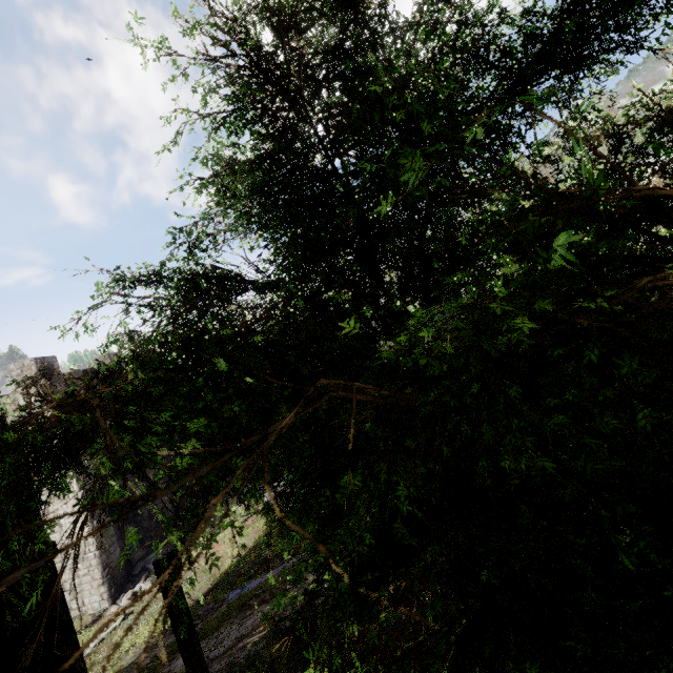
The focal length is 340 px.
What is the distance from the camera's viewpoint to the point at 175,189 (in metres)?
6.98

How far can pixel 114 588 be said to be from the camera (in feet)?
53.3

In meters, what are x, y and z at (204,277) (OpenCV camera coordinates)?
(-2.28, -1.03, 5.82)

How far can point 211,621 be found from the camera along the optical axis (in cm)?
1248

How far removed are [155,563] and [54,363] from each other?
48.8 ft

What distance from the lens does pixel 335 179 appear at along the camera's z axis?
377cm

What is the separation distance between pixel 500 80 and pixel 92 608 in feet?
78.8

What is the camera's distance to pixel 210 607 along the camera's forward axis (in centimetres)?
1333

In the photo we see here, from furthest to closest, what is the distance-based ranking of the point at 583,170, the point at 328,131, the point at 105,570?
1. the point at 105,570
2. the point at 328,131
3. the point at 583,170

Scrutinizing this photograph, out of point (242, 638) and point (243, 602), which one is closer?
point (242, 638)

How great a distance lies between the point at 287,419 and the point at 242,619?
15.4 meters

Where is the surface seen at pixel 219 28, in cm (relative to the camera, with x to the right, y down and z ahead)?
(-82, -215, 236)

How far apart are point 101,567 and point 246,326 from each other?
19.4m

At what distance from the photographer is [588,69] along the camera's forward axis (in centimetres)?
338

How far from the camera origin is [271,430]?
943mm

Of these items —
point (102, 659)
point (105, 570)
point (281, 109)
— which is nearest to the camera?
point (281, 109)

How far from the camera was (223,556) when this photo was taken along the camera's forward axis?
16.8 metres

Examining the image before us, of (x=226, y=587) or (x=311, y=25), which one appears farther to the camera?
(x=226, y=587)

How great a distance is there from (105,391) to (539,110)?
3.07 meters

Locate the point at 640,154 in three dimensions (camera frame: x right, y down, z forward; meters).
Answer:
(5.59, -3.35, 6.18)

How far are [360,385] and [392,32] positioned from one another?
4.82 m

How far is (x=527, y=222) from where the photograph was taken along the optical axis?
1.49m

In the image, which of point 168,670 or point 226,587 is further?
point 226,587
